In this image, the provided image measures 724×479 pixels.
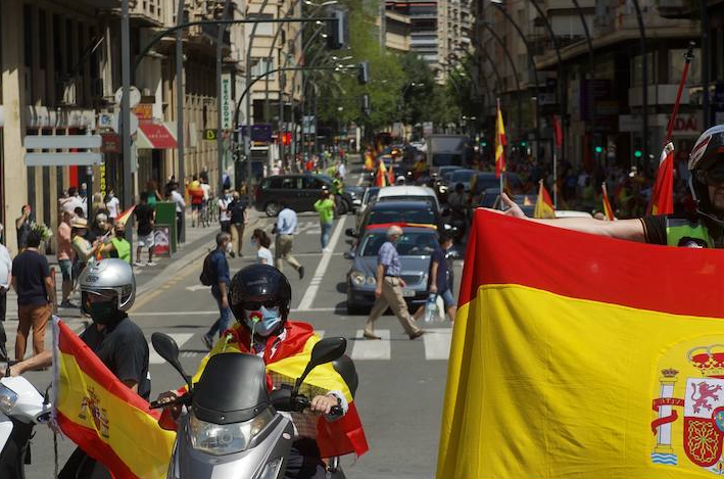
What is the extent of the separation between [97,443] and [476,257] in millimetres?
2653

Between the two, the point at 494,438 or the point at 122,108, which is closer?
the point at 494,438

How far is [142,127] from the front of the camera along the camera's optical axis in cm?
5789

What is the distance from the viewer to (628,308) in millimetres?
6619

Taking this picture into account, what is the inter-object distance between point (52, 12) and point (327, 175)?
28776mm

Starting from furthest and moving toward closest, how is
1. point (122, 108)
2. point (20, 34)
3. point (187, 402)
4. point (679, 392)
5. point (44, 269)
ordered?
point (20, 34) > point (122, 108) > point (44, 269) > point (187, 402) > point (679, 392)

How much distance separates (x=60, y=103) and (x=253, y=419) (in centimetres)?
4419

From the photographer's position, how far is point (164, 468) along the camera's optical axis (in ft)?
28.4

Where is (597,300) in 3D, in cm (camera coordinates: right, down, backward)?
(83, 22, -667)

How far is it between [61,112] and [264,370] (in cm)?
4418

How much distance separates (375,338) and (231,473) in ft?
63.9

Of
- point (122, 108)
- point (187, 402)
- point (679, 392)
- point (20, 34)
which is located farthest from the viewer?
point (20, 34)

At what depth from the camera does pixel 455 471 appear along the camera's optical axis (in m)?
6.76

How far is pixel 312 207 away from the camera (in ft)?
248

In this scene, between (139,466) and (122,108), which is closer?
(139,466)

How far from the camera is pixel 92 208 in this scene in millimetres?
42893

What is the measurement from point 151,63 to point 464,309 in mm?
61223

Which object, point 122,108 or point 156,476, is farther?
point 122,108

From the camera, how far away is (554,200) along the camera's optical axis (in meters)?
67.2

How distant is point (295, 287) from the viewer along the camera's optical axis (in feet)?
125

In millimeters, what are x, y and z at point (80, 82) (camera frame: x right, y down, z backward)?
(-7991, -4453, -54565)

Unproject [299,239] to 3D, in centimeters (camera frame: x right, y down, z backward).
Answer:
(-189, 0, -5790)

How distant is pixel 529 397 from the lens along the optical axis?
665cm
